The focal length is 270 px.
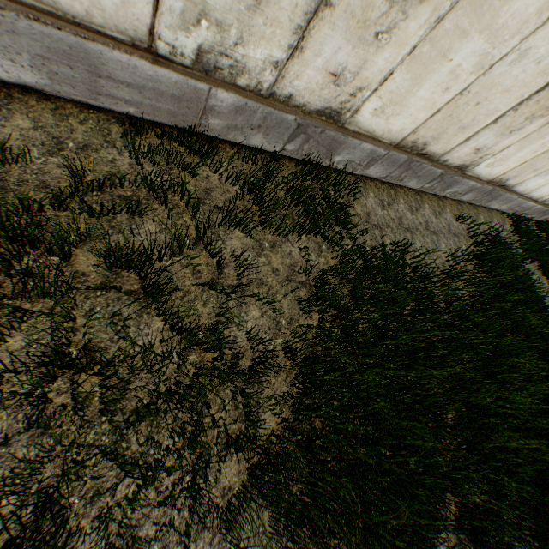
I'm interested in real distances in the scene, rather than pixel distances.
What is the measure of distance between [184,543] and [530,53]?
6.12 meters

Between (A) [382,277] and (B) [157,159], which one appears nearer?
(B) [157,159]

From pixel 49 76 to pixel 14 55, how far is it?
0.24 meters

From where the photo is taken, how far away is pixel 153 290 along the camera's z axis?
2.45 m

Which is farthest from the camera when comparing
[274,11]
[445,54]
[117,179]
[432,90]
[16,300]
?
[432,90]

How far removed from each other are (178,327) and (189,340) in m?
0.19

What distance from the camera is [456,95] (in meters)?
3.70

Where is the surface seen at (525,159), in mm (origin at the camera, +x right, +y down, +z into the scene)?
(5320, -2446, 5820)

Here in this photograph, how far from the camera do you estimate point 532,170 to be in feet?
21.0

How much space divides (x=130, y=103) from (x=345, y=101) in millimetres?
2457

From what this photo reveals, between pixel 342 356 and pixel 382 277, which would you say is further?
pixel 382 277

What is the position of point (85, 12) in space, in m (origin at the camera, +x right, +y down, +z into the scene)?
(-1.45, -2.00, 2.10)

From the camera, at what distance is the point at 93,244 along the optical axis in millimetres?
2480

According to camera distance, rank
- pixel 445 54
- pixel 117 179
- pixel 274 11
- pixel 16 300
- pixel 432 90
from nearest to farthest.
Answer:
pixel 16 300 → pixel 274 11 → pixel 117 179 → pixel 445 54 → pixel 432 90

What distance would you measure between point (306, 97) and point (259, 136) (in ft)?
2.44

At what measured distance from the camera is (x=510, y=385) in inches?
196

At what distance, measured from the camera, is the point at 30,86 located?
97.1 inches

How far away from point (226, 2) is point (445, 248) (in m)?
5.98

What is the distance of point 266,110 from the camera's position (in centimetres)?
324

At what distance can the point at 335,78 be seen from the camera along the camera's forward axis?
3078mm

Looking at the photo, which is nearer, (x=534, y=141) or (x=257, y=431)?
(x=257, y=431)

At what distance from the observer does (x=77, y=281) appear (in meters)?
2.32

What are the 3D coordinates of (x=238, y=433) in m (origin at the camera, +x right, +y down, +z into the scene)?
(-0.33, 1.49, 2.57)
